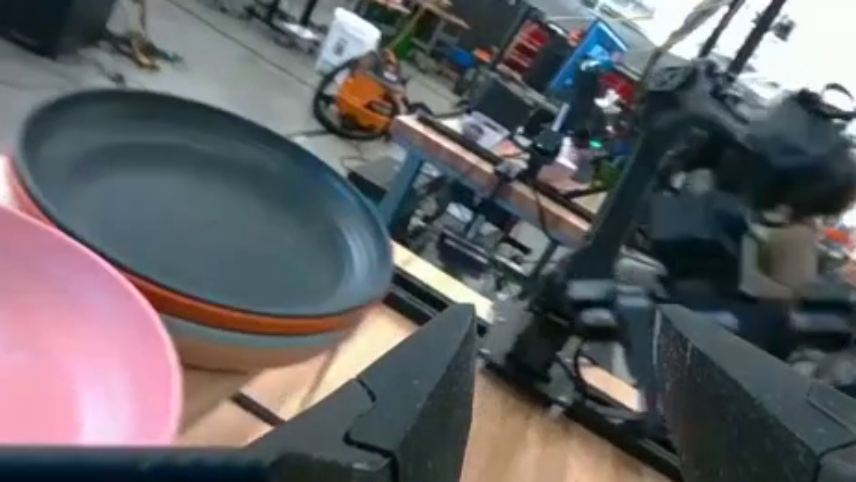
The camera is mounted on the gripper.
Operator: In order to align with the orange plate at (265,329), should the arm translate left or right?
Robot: Left.
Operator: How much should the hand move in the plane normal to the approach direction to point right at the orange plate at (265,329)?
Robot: Left 12.6 cm, then down 8.2 cm.
